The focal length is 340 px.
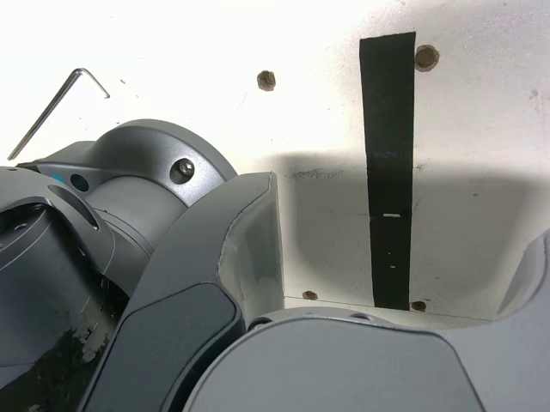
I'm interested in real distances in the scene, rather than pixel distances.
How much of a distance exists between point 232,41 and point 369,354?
13.3 cm

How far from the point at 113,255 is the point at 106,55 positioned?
101 millimetres

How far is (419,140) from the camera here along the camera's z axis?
0.141 m

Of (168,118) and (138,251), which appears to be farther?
(168,118)

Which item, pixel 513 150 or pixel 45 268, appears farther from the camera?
pixel 513 150

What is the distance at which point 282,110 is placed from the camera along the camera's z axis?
0.500ft

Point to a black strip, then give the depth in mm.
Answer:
(391,172), 153 mm

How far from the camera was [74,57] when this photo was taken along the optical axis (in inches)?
6.69

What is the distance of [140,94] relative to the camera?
17.0 centimetres

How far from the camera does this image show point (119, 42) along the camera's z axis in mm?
158

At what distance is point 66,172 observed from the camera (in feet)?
0.586

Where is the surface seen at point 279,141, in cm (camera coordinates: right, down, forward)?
(0.4, -3.1, 16.1)

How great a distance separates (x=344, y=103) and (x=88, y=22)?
0.126m

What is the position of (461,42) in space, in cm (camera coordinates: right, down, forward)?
(6.7, -5.8, 11.8)

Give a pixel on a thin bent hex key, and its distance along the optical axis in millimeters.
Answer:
(49,110), 195 millimeters

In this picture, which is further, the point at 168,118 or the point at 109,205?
the point at 168,118

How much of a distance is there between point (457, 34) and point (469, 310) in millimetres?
142

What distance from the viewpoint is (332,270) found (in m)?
0.198

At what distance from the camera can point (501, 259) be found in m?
0.161
